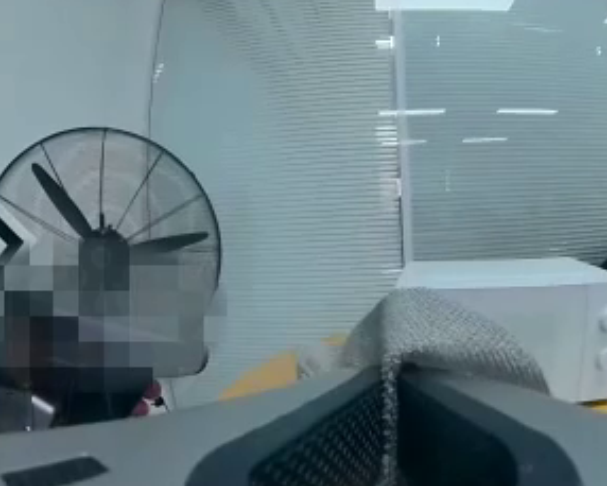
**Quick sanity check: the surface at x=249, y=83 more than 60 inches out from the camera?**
No.

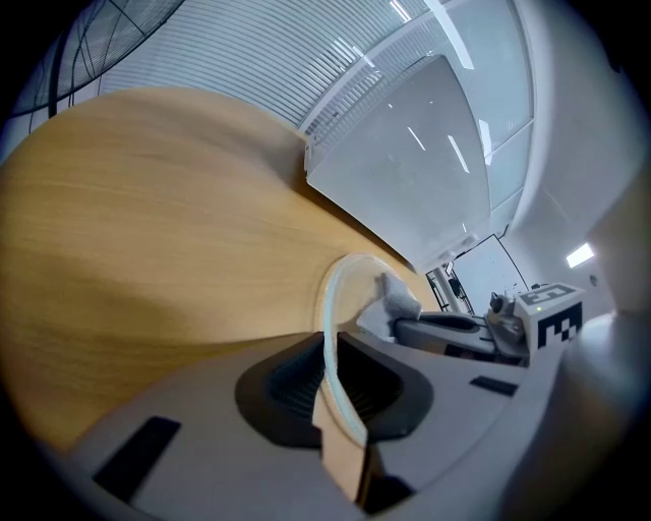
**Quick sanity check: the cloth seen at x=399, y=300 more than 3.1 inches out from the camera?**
Yes.

